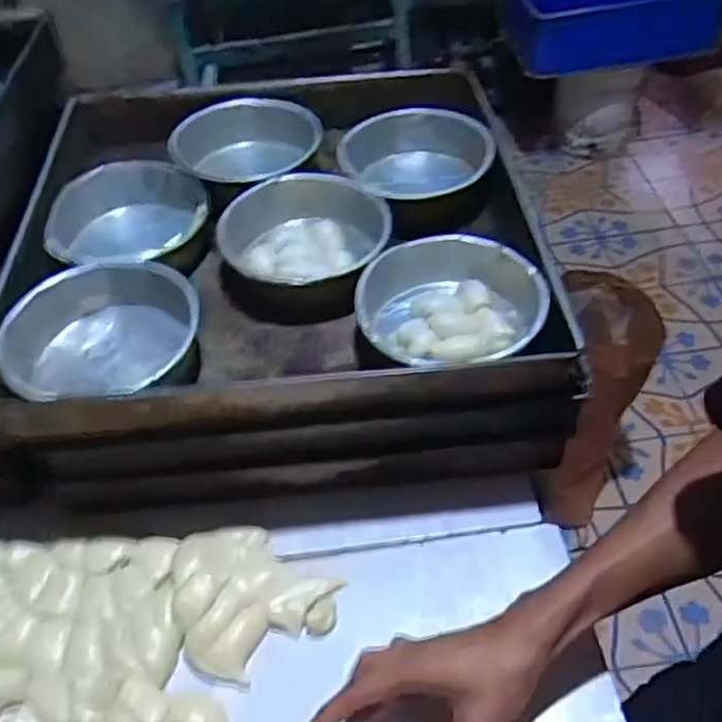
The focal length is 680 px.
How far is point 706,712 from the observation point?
42.0 centimetres

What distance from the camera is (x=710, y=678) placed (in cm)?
44.4

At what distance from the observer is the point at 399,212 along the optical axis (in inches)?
26.31

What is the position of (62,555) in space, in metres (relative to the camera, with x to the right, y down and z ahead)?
(-0.253, 0.164, 0.573)

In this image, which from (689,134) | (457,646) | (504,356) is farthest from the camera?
(689,134)

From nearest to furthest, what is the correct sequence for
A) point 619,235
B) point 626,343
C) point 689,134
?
point 626,343 → point 619,235 → point 689,134

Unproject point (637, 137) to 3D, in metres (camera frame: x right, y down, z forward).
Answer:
(0.943, -0.763, 2.339)

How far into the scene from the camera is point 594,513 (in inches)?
59.48

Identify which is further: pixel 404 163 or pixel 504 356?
pixel 404 163

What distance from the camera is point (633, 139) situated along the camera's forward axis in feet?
7.673

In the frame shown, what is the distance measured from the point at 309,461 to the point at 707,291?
1715 mm

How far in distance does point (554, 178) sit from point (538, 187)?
79 mm

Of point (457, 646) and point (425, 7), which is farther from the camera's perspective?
point (425, 7)

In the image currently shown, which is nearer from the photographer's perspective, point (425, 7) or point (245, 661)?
point (245, 661)

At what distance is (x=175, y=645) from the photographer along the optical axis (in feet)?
1.724

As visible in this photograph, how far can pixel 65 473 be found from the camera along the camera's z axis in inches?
22.31

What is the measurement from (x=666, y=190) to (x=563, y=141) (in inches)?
14.55

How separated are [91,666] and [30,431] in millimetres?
185

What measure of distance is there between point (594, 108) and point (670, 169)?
325mm

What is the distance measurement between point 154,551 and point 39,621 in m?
0.100

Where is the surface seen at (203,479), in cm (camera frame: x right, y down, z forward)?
(-13.5, 10.1, 58.1)

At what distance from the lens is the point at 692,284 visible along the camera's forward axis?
1.983 meters

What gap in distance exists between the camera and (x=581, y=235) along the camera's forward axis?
2.131m
